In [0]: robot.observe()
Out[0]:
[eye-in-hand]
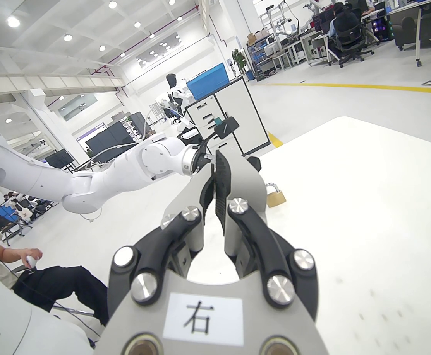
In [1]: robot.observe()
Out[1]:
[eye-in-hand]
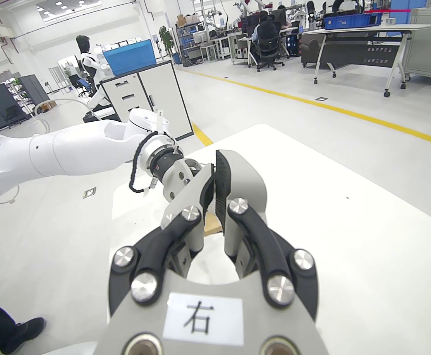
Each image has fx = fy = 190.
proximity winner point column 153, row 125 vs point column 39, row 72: point column 153, row 125
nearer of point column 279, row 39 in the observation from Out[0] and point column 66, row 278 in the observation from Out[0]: point column 66, row 278 in the observation from Out[0]
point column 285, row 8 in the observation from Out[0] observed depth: 545 cm
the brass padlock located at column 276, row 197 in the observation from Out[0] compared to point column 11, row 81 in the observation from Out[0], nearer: the brass padlock located at column 276, row 197 in the observation from Out[0]
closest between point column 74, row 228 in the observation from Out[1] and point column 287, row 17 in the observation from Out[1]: point column 74, row 228 in the observation from Out[1]
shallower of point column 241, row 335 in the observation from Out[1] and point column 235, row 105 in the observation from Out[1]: point column 241, row 335 in the observation from Out[1]
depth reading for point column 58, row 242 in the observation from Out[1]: 144 cm
